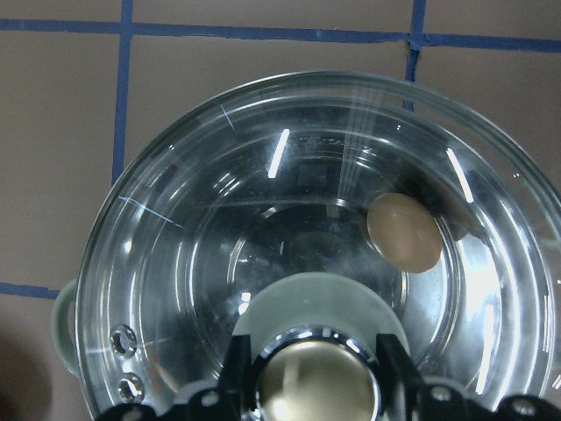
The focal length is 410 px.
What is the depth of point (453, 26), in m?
0.324
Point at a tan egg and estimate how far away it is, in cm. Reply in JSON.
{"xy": [404, 231], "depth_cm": 26.9}
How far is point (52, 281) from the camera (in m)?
0.367
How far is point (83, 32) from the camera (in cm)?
35.2
